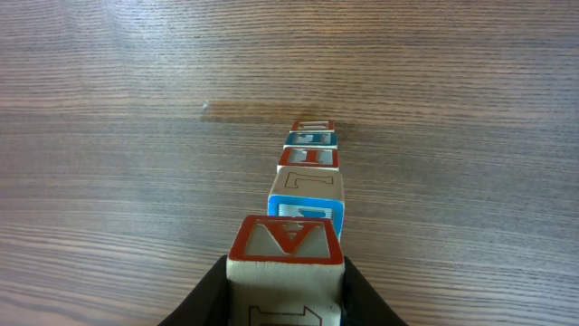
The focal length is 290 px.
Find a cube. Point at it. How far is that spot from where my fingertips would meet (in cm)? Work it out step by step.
Where the fingertips would meet: pixel (286, 270), depth ≈ 9.5 cm
Cube: pixel (284, 257), depth ≈ 7.7 cm
Forward = object depth - fingertip depth = 7.7 - 9.5 = -1.8 cm
Right of the fingertips ≈ 0.0 cm
Down from the fingertips ≈ -1.0 cm
Total distance = √(forward² + right² + down²) = √((-1.8)² + 0.0² + (-1.0)²) = 2.1 cm
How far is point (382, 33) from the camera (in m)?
0.195
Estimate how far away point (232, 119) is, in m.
0.230
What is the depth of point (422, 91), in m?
0.205
